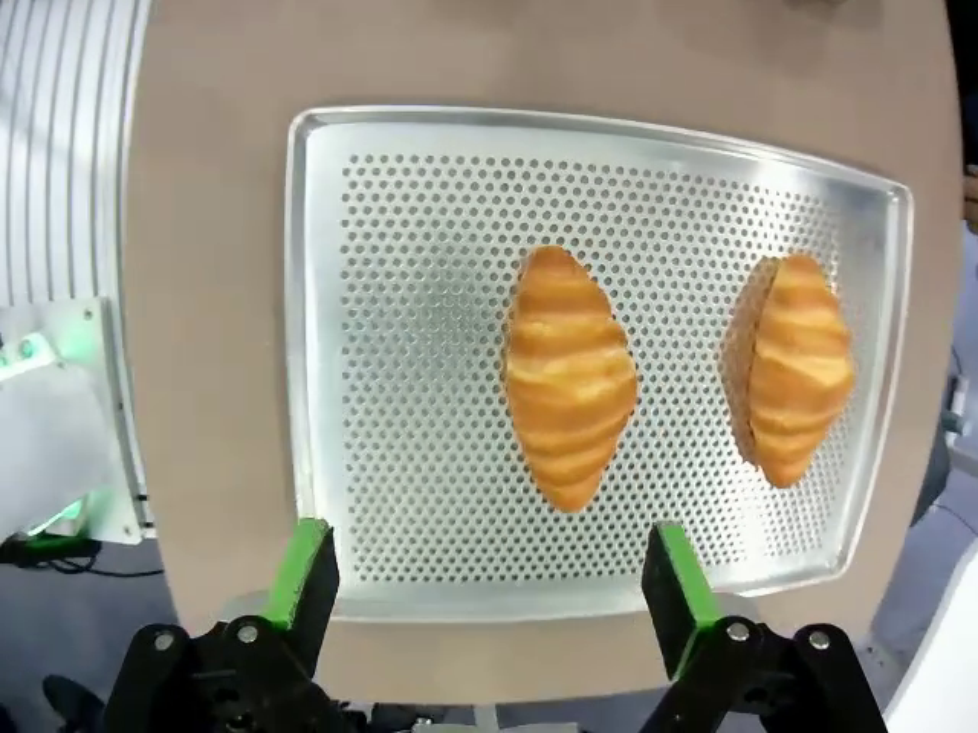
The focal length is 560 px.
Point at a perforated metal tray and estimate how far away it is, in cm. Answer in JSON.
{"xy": [419, 206], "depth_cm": 28.5}
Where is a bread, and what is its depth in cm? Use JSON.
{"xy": [572, 382], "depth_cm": 26.7}
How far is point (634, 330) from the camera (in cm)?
31.2
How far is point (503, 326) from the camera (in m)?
0.31
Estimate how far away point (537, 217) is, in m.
0.29
